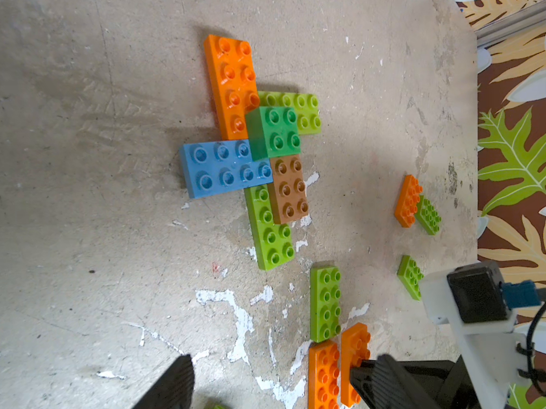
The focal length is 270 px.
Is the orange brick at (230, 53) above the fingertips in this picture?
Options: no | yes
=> yes
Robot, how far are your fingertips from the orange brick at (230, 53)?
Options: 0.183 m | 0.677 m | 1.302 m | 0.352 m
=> 0.183 m
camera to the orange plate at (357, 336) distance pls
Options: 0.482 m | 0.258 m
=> 0.258 m
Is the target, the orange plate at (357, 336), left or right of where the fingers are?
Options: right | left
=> right
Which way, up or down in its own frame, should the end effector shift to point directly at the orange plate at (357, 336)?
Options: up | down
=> down
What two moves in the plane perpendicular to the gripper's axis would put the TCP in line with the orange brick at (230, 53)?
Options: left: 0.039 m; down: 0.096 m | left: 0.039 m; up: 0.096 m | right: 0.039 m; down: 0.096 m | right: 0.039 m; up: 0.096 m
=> left: 0.039 m; up: 0.096 m
